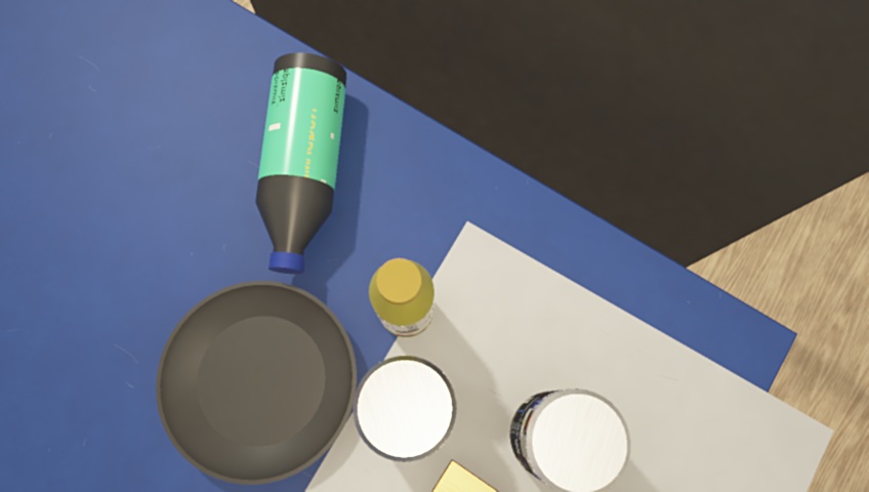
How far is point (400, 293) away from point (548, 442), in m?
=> ~0.149 meters
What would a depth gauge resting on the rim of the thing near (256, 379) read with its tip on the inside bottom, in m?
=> ~0.016 meters
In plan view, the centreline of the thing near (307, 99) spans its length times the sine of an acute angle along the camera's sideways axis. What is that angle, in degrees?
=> ~2°
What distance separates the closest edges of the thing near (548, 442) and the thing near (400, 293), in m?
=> ~0.104 meters
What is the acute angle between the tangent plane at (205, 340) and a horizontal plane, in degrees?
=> ~26°
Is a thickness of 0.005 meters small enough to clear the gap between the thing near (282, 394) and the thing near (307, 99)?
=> Yes
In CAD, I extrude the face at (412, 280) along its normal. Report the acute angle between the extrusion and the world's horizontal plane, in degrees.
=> ~90°
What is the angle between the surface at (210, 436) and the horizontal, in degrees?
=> ~27°
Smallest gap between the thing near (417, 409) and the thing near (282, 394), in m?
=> ~0.009 meters
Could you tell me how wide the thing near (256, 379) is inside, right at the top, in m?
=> ~0.161 meters
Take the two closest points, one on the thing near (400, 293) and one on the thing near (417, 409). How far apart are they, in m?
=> ~0.023 meters
